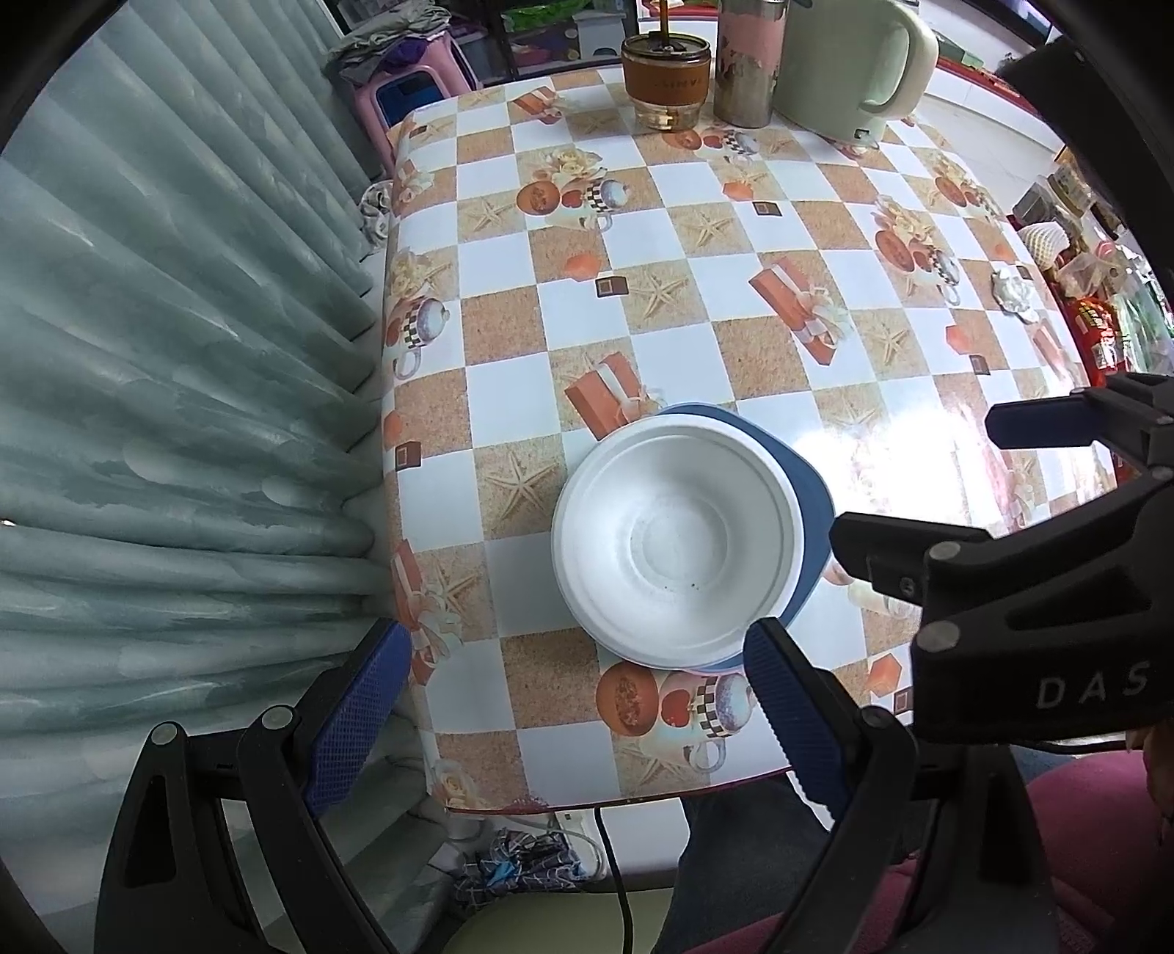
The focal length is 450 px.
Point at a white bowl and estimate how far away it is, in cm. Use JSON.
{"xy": [676, 539], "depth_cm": 26.4}
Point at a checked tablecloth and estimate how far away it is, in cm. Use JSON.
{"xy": [660, 257], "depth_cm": 33.6}
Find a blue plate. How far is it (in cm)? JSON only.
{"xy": [803, 483], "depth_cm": 24.0}
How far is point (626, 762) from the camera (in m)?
0.27
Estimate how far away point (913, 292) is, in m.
0.30
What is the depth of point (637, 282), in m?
0.33
